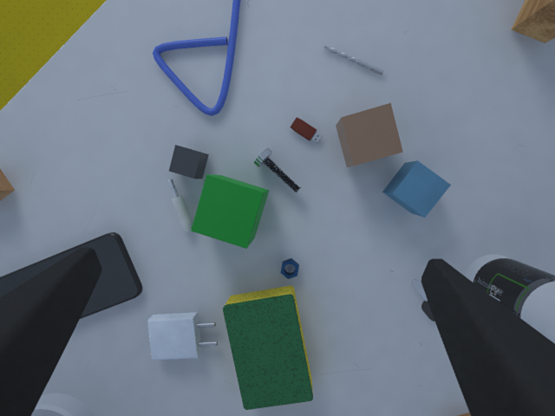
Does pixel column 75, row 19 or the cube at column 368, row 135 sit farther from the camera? Pixel column 75, row 19, I'd say.
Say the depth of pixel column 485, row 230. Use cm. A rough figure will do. Its depth is about 30 centimetres.
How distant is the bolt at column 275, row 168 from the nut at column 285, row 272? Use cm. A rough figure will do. 10 centimetres
